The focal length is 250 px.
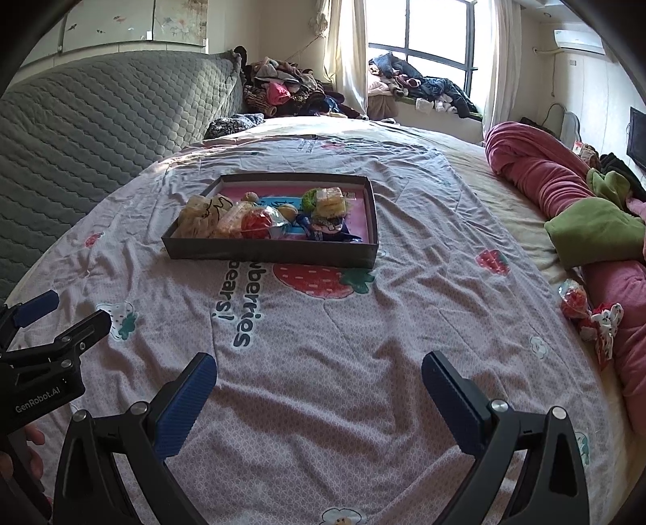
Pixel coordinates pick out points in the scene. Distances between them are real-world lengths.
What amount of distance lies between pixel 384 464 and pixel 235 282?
0.819 feet

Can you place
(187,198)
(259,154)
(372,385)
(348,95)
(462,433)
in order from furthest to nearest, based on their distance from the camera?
1. (348,95)
2. (259,154)
3. (187,198)
4. (372,385)
5. (462,433)

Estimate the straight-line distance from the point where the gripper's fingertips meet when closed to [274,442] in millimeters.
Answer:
87

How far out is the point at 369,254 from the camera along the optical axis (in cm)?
29.5

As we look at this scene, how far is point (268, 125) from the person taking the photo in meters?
1.186

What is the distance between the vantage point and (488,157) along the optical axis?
693 mm

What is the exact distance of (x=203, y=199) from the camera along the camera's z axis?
0.348 metres

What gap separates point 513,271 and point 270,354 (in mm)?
367

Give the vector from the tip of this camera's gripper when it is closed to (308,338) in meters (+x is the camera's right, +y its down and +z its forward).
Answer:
(-0.013, 0.014, 0.093)

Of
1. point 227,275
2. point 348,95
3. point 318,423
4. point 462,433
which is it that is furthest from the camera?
point 348,95

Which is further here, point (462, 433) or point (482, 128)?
point (482, 128)

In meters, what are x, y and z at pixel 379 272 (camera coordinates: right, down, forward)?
(0.071, -0.012, 0.297)

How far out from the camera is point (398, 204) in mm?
431

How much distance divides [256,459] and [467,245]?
0.393m

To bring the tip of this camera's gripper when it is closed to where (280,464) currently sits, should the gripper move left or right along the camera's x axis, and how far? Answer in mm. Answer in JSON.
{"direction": "left", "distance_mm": 29}

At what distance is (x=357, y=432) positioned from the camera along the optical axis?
0.156 m

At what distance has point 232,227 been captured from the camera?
32.1 cm

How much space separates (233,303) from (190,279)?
0.267ft

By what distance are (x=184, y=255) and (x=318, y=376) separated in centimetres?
26.0

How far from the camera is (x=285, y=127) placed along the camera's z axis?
1.083 meters

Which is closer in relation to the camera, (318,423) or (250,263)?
(318,423)

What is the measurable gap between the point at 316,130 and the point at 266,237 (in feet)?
3.174

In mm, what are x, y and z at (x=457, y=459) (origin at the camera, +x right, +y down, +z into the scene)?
(101, 130, 127)

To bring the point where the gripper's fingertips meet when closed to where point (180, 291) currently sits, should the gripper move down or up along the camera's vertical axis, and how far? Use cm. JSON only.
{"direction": "up", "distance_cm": 2.5}

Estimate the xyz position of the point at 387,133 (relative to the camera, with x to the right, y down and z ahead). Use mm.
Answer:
(332, -747, 1050)

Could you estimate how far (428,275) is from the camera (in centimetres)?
29.0

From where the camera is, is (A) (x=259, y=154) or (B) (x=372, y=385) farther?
(A) (x=259, y=154)
